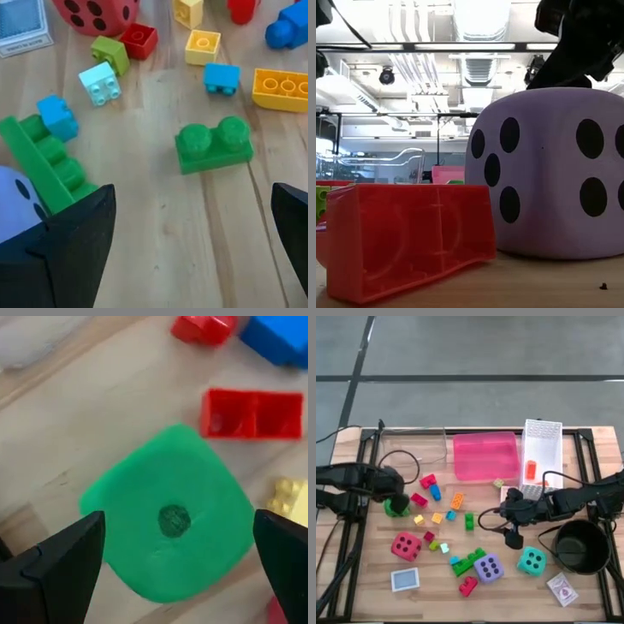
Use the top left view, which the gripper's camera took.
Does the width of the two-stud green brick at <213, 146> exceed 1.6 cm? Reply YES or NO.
YES

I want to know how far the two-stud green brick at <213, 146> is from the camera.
Roughly 23 cm.

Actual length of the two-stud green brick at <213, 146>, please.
Looks like 6 cm.

